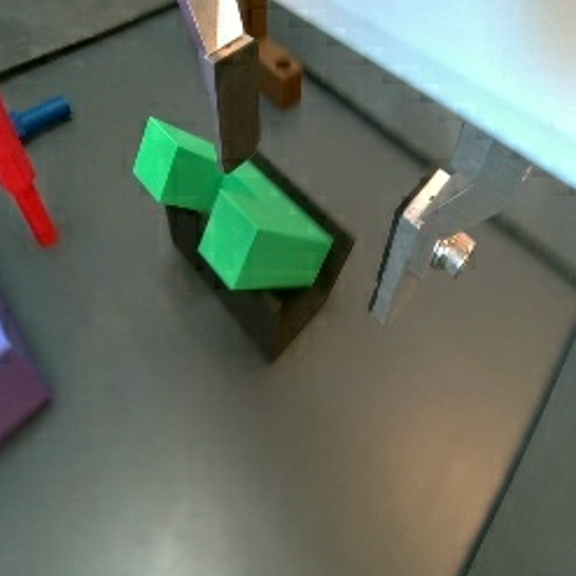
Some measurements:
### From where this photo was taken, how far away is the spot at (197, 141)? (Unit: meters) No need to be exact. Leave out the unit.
0.25

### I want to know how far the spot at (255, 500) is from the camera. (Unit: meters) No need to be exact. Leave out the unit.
0.22

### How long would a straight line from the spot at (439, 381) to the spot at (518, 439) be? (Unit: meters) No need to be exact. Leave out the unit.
0.06

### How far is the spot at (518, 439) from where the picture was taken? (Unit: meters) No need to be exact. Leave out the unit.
0.25

